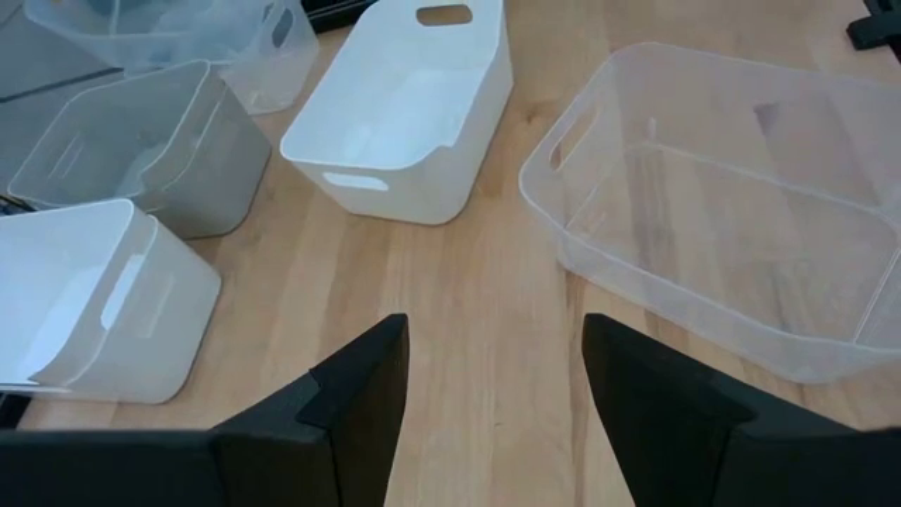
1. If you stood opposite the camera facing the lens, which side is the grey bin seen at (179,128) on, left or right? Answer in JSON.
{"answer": "right"}
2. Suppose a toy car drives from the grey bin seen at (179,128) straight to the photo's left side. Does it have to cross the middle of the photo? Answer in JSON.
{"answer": "no"}
